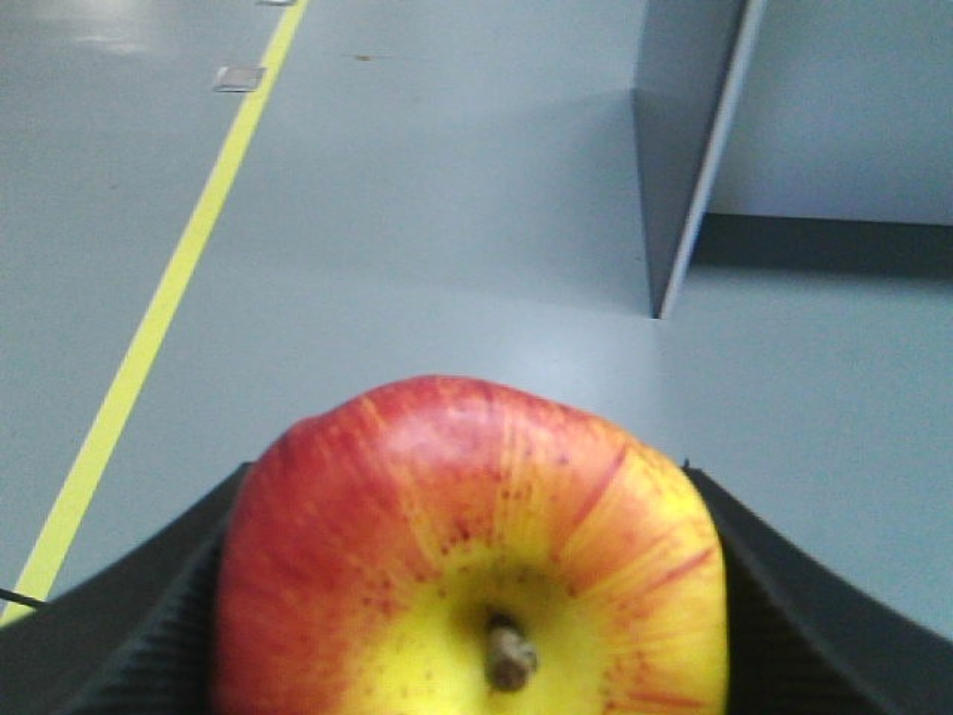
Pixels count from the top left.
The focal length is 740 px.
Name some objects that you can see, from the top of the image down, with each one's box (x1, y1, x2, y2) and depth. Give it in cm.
- gray metal panel: [634, 0, 758, 317], 118.2 cm
- gray metal panel: [712, 0, 953, 225], 144.4 cm

